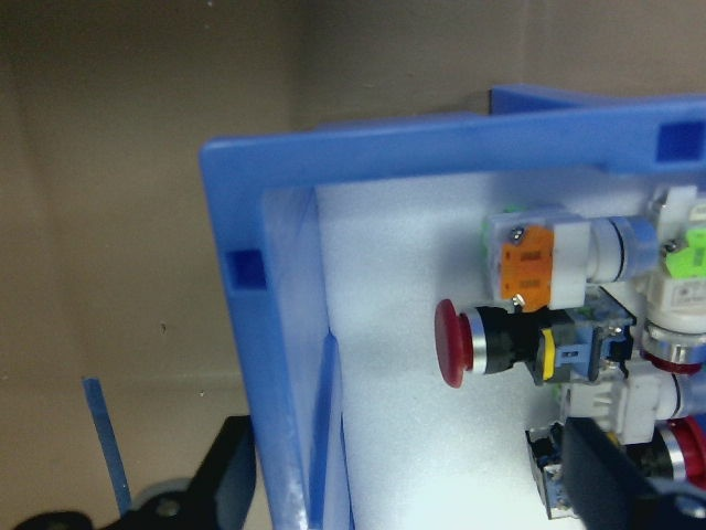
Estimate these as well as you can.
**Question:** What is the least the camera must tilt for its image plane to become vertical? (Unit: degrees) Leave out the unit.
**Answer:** 70

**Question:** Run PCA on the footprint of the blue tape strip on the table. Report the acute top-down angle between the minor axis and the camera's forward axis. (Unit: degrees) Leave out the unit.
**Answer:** 86

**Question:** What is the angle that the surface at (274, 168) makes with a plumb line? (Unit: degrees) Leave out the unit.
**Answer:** 89

